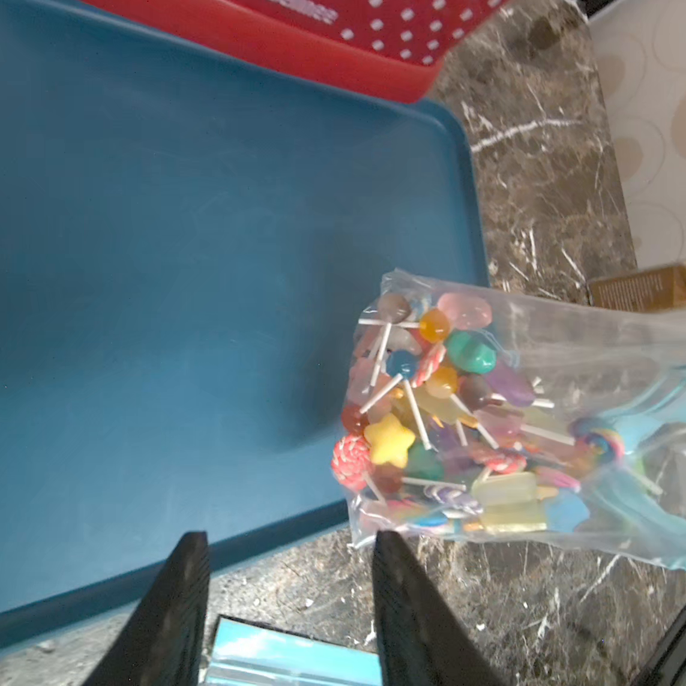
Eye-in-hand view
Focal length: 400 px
**Which is the closer one to the gripper tips, the ziploc bag seen at <525, 409> or the blue tray seen at <105, 224>?
(A) the ziploc bag
(B) the blue tray**
A

**What planar nudge makes the fingers point straight at the red polka-dot toaster seen at <361, 29>?
(A) left by 4.1 cm / up by 12.5 cm
(B) left by 4.1 cm / down by 12.5 cm
(C) right by 4.1 cm / up by 12.5 cm
(D) right by 4.1 cm / down by 12.5 cm**
C

**if the hand moves 10 cm straight ahead, does it still fall short of the red polka-dot toaster seen at <361, 29>
(A) Yes
(B) No**
A

